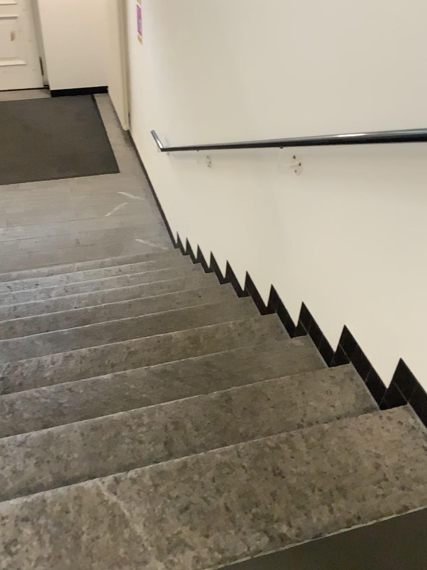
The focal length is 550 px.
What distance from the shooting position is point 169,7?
3915 millimetres

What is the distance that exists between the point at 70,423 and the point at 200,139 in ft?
7.27

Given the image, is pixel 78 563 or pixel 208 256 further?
pixel 208 256

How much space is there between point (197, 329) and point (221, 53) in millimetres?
1481

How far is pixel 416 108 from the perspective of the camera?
1.46 metres

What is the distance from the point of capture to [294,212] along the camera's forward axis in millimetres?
2336

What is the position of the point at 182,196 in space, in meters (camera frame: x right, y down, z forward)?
(-0.24, -0.68, 4.25)

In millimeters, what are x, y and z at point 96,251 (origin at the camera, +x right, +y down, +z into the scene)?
(-960, -276, 4513)

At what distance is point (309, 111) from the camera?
6.67 feet

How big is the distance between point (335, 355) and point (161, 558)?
3.49 feet

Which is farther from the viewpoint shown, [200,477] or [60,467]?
[60,467]

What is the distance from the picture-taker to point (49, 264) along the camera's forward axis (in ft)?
14.1

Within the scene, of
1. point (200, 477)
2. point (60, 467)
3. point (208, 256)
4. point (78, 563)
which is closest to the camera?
point (78, 563)

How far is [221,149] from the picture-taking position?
3.17 m

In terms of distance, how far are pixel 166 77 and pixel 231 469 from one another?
3468mm

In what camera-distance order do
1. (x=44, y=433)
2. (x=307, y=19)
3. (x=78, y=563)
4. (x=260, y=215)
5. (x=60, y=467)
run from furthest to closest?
(x=260, y=215) → (x=307, y=19) → (x=44, y=433) → (x=60, y=467) → (x=78, y=563)

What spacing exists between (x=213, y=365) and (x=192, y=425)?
0.46 metres

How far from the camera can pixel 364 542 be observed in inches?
53.0

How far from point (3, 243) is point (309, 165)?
133 inches

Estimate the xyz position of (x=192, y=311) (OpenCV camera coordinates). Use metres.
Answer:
(-0.11, 0.14, 2.92)

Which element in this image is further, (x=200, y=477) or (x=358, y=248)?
(x=358, y=248)

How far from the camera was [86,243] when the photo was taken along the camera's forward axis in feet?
15.3

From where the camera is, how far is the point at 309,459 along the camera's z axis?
1.51 metres
